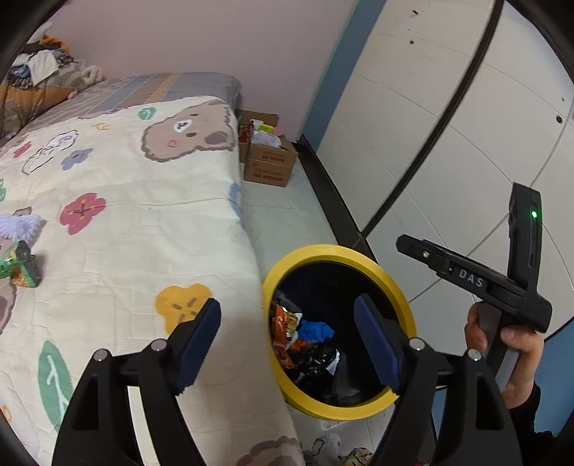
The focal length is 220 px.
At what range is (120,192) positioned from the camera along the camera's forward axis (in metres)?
0.24

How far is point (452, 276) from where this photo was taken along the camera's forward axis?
0.14m

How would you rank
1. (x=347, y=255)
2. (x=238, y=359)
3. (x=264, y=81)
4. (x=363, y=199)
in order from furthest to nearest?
(x=264, y=81)
(x=363, y=199)
(x=347, y=255)
(x=238, y=359)

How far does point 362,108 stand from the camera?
940 mm

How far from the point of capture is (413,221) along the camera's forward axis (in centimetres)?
72.8

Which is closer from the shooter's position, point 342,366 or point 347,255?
point 347,255

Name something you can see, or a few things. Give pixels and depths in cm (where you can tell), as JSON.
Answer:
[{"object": "green snack wrapper", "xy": [20, 265]}, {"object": "patterned quilt", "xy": [126, 200], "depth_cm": 23.5}, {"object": "white wardrobe", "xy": [452, 127], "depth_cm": 50.8}]

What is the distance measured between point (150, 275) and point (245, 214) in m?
0.95

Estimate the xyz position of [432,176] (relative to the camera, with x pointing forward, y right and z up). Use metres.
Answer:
(0.630, 0.511, 0.236)

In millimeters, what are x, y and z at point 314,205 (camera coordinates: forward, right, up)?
(1367, 169, 241)

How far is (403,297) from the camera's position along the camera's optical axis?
348mm

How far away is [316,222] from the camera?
50.05 inches

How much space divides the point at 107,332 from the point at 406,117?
3.434ft

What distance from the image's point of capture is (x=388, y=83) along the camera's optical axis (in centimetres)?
74.1

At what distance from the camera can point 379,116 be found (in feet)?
2.75

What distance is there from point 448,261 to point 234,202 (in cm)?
25.4

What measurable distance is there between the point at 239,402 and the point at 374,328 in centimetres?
14.2

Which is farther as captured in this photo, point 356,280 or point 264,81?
point 264,81
